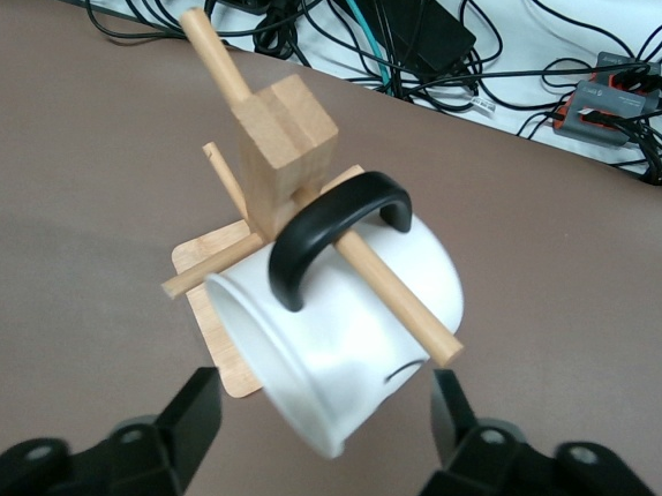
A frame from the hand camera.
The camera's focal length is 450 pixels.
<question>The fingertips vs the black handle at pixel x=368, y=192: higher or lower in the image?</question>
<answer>lower</answer>
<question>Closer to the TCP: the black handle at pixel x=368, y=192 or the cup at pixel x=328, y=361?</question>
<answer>the cup</answer>
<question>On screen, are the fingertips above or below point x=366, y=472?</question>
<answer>above</answer>
